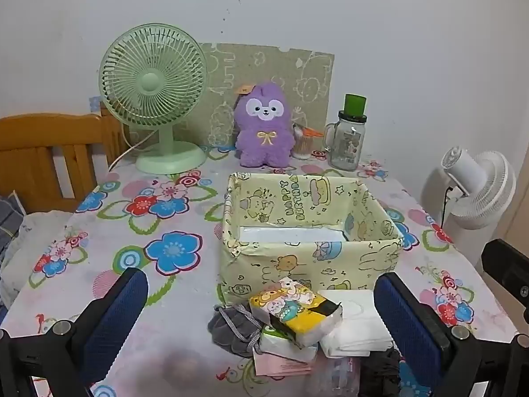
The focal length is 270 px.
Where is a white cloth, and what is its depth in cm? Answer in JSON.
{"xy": [361, 333], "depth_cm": 21.0}
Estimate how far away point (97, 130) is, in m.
0.649
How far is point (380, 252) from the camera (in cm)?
26.1
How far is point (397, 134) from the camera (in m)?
0.771
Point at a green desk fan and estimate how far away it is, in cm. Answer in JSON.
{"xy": [154, 69], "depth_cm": 42.8}
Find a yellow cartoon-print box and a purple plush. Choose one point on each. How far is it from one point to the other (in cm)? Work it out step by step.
Yellow cartoon-print box: at (341, 203), depth ≈ 39.9 cm
Purple plush: at (262, 113), depth ≈ 61.8 cm
Difference in the image plane ≈ 23.1 cm
Depth difference = 61.8 - 39.9 = 21.9 cm
Distance = sqrt(difference in the image plane^2 + depth difference^2) = sqrt(23.1^2 + 21.9^2) = 31.8 cm
